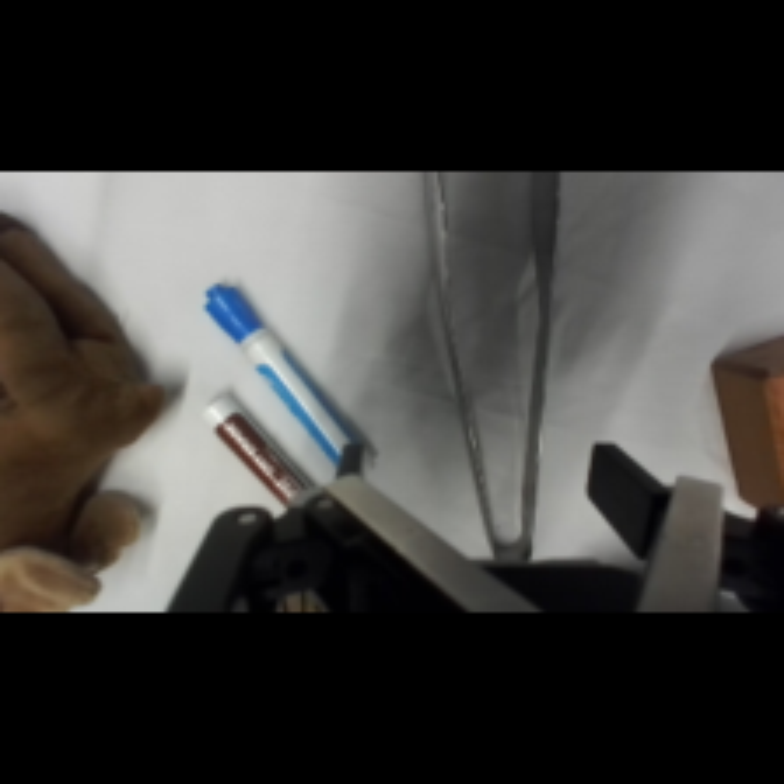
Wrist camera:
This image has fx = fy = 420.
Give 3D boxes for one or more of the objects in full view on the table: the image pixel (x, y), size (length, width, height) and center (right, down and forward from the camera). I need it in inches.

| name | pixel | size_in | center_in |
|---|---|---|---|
| blue marker | [295, 390] | [4.2, 0.7, 0.6] | [-2.2, -0.4, 8.9] |
| dark red marker | [239, 432] | [2.7, 0.7, 0.6] | [-2.9, 1.2, 9.3] |

